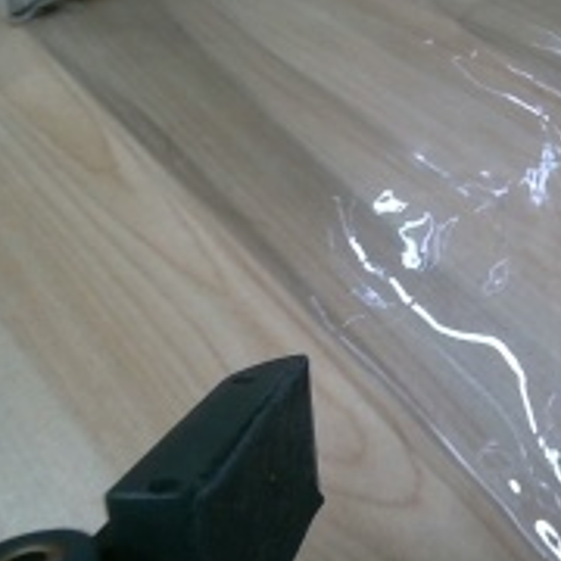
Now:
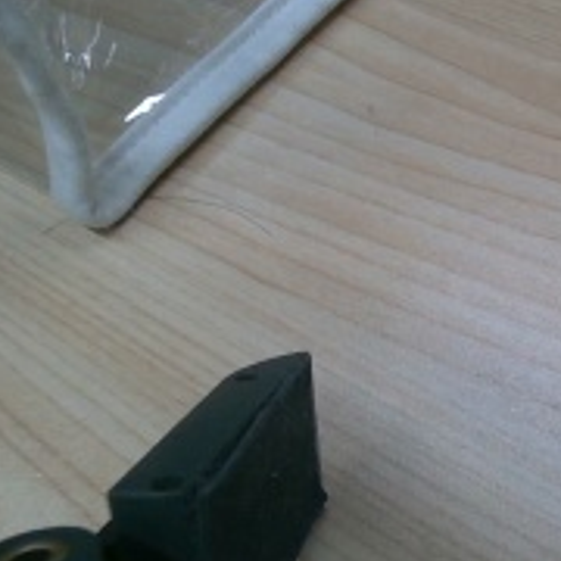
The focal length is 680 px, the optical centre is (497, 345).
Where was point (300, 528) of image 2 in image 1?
on the gripper
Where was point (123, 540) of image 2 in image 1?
on the gripper
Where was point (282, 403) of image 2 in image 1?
on the gripper
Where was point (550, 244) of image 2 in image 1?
out of view
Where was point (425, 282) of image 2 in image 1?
out of view
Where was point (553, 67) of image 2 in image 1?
out of view
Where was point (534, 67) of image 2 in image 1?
out of view
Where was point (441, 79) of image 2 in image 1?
out of view
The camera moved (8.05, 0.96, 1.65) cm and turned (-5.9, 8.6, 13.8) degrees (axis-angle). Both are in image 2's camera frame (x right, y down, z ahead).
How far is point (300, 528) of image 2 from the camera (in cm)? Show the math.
Match in image 1: it moves with the camera, so can't triangulate
Estimated depth ≈ 8.7 cm
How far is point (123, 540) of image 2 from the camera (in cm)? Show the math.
Match in image 1: it moves with the camera, so can't triangulate
Estimated depth ≈ 5.9 cm
